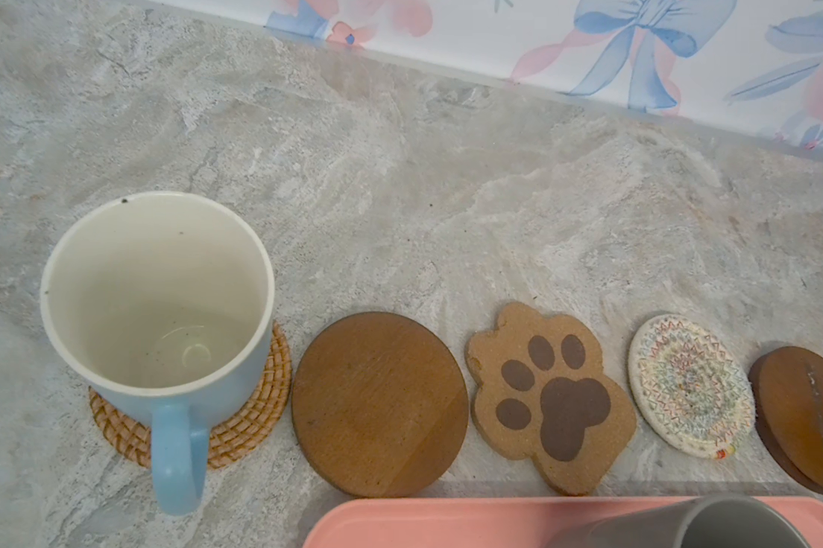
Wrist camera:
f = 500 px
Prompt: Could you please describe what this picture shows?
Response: A mug sits at the left of a row of assorted coasters on a grey marbled surface, with part of a tray and a grey cylindrical object at the bottom and a floral pattern with bows along the top.

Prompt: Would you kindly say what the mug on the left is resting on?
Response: The mug is resting on a round woven rattan coaster.

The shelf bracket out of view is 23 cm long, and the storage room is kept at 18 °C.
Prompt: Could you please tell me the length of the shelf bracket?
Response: 23 cm

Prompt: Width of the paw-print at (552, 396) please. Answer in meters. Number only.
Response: 0.12

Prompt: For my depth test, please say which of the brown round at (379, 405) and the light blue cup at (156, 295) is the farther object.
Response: brown round

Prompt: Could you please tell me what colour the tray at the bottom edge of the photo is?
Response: Pink

